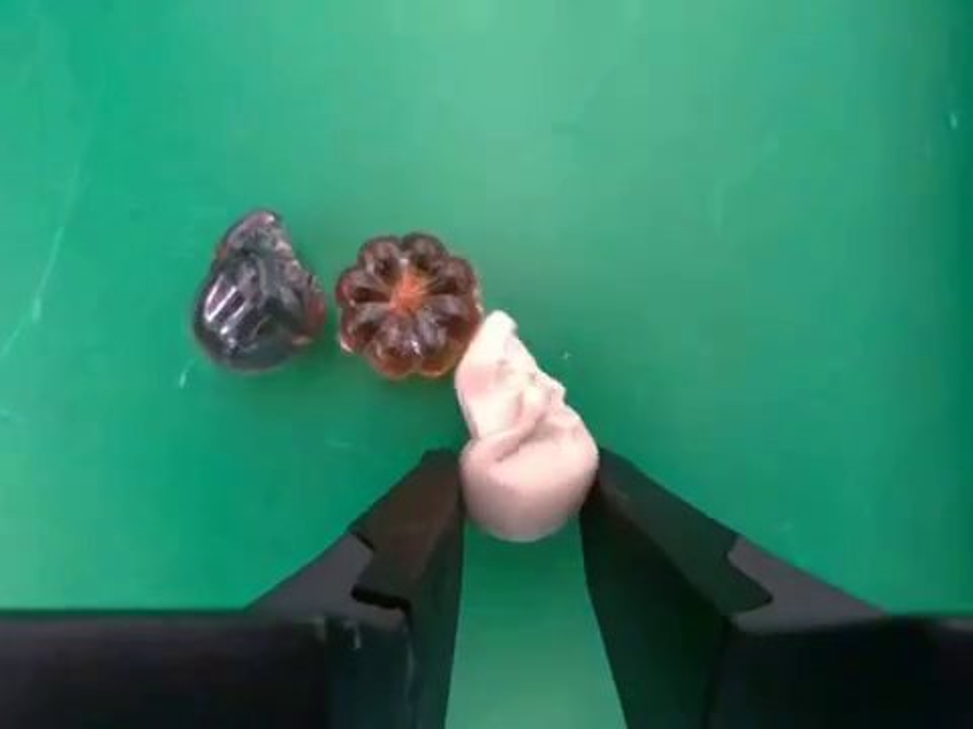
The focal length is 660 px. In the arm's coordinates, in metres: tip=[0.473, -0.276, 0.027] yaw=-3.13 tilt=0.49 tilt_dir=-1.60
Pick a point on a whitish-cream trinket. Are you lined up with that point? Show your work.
Whitish-cream trinket: pixel (519, 436)
Where the gripper would land: (526, 478)
Offset right in the picture ≈ -0.002 m
Offset up in the picture ≈ 0.006 m
Picture right, in the arm's axes = (cos(yaw), sin(yaw)) = (cos(-3.13), sin(-3.13)) = (-1.000, -0.012)
Picture up, in the arm's axes = (-sin(yaw), cos(yaw)) = (0.012, -1.000)
Move = offset right × picture right + offset up × picture up = -0.002 × (-1.000, -0.012) + 0.006 × (0.012, -1.000) = (0.002, -0.006) m
New position = tip + move = (0.473, -0.276) + (0.002, -0.006) = (0.475, -0.282) m
Length of the move = √(0.002² + (-0.006)²) = 0.006 m
Lined up (within 0.02 m)? 0.006 < 0.02, so yes
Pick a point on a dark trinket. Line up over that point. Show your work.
Dark trinket: pixel (260, 296)
Where the gripper would land: (526, 478)
Offset right in the picture ≈ -0.042 m
Offset up in the picture ≈ 0.027 m
Picture right, in the arm's axes = (cos(yaw), sin(yaw)) = (cos(-3.13), sin(-3.13)) = (-1.000, -0.012)
Picture up, in the arm's axes = (-sin(yaw), cos(yaw)) = (0.012, -1.000)
Move = offset right × picture right + offset up × picture up = -0.042 × (-1.000, -0.012) + 0.027 × (0.012, -1.000) = (0.042, -0.026) m
New position = tip + move = (0.473, -0.276) + (0.042, -0.026) = (0.515, -0.302) m
Length of the move = √(0.042² + (-0.026)²) = 0.049 m
Lined up before moving (within 0.02 m)? 0.049 ≥ 0.02, so no
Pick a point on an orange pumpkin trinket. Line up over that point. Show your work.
Orange pumpkin trinket: pixel (406, 306)
Where the gripper would land: (526, 478)
Offset right in the picture ≈ -0.020 m
Offset up in the picture ≈ 0.026 m
Picture right, in the arm's axes = (cos(yaw), sin(yaw)) = (cos(-3.13), sin(-3.13)) = (-1.000, -0.012)
Picture up, in the arm's axes = (-sin(yaw), cos(yaw)) = (0.012, -1.000)
Move = offset right × picture right + offset up × picture up = -0.020 × (-1.000, -0.012) + 0.026 × (0.012, -1.000) = (0.020, -0.026) m
New position = tip + move = (0.473, -0.276) + (0.020, -0.026) = (0.493, -0.302) m
Length of the move = √(0.020² + (-0.026)²) = 0.033 m
Lined up before moving (within 0.02 m)? 0.033 ≥ 0.02, so no
